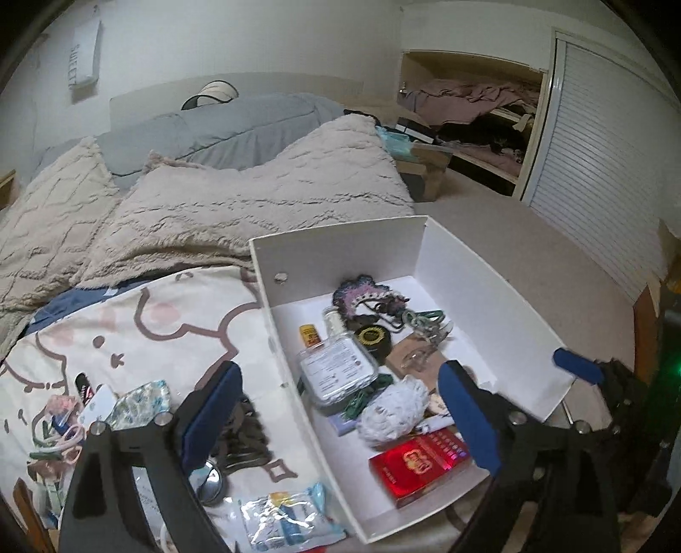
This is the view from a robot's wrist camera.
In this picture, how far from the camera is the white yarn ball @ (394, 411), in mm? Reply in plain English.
Relative to the camera, the white yarn ball @ (394, 411) sits at a depth of 212 millimetres.
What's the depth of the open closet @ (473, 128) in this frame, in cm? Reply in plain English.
The estimated depth of the open closet @ (473, 128) from the camera is 100.5 centimetres.
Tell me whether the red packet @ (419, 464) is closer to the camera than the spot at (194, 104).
Yes
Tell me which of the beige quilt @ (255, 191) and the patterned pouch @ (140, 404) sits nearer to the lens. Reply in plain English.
Of the beige quilt @ (255, 191) and the patterned pouch @ (140, 404), the shallower in depth is the patterned pouch.
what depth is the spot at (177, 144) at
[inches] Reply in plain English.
Seen from the camera, the spot at (177, 144) lies at a depth of 22.6 inches.
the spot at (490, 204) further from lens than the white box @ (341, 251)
Yes
